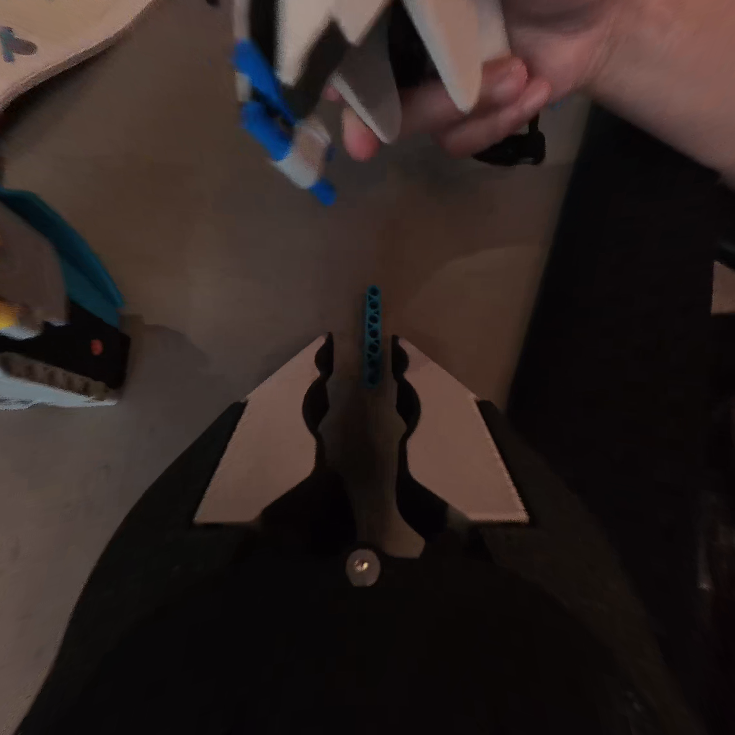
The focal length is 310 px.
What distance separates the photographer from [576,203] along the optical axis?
0.661 feet

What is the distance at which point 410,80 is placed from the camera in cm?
12.9

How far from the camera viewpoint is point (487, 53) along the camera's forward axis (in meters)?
0.12

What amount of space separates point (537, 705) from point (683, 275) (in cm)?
24.5

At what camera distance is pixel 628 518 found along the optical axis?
0.452 ft

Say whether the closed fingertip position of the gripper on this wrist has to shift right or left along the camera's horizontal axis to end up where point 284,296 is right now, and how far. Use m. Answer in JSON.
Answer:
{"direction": "left", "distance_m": 0.044}

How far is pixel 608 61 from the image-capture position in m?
0.18

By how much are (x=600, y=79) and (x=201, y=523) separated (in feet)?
0.97

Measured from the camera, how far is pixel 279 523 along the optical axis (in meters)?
0.06

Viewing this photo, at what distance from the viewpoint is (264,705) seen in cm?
3.8

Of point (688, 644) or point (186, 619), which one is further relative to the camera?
point (688, 644)

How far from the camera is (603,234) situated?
0.609 ft

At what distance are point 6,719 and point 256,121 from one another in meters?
0.20

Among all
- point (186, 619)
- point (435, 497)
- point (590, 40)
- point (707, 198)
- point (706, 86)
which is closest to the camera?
point (186, 619)

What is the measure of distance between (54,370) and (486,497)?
0.447 ft

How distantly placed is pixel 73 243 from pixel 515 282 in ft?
0.70

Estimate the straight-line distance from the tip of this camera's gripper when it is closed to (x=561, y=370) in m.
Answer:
0.10

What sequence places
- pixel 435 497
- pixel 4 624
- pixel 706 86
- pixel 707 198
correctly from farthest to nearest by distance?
pixel 707 198 > pixel 706 86 > pixel 4 624 > pixel 435 497

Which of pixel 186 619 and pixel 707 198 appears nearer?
pixel 186 619

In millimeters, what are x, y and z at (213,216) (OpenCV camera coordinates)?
(-84, -83, 169)

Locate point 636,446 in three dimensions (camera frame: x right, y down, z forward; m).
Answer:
(0.130, 0.038, 0.149)

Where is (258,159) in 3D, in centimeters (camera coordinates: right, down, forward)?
(-6.5, -12.4, 18.4)

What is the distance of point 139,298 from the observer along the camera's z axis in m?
0.15

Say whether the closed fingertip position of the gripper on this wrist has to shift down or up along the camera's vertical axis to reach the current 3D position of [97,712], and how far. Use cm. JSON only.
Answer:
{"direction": "down", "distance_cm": 5.7}

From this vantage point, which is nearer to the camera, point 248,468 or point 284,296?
point 248,468

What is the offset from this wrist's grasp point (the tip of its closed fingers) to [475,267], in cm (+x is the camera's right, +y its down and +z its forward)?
(6.6, -4.7, 3.6)

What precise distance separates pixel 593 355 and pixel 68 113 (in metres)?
0.31
